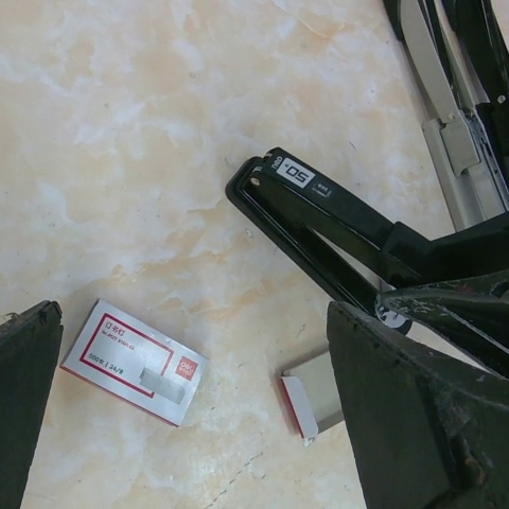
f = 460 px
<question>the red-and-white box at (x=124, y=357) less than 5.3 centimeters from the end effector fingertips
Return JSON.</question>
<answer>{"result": false}</answer>
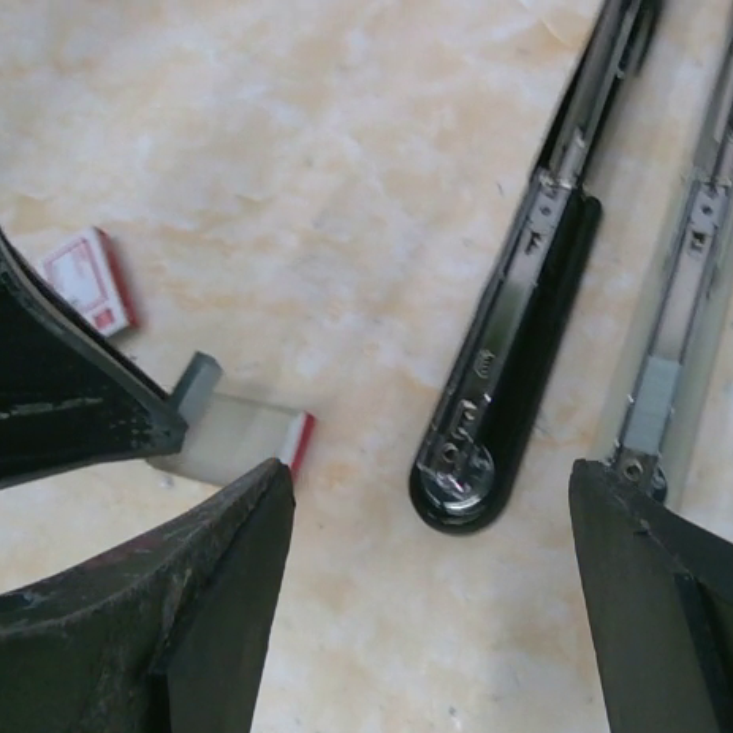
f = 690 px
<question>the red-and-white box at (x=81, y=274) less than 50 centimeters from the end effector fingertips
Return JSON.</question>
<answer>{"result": true}</answer>
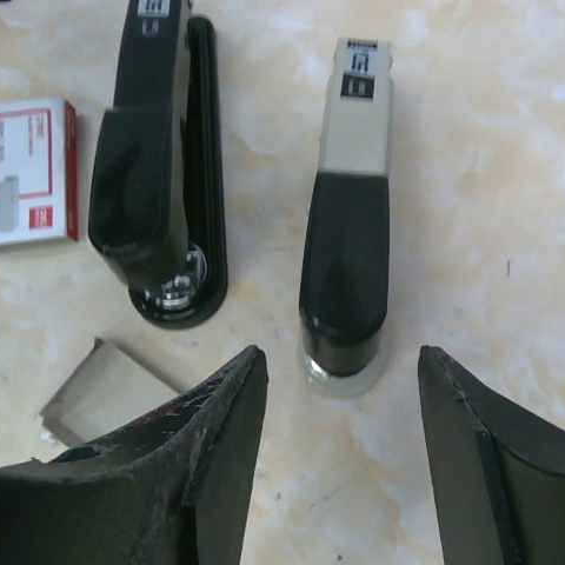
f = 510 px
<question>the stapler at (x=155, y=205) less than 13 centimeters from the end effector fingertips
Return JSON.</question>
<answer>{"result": true}</answer>
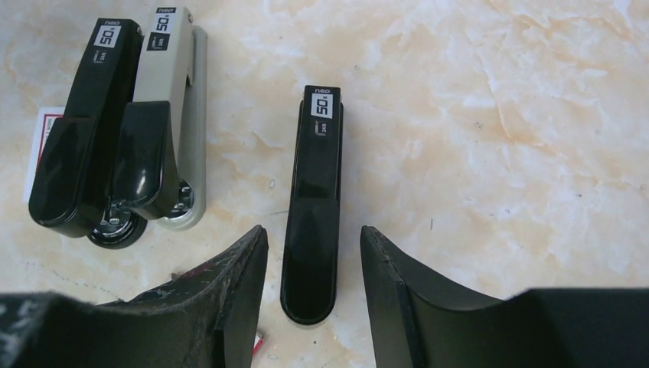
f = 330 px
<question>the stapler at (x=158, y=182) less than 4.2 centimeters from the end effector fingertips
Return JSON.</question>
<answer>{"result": false}</answer>
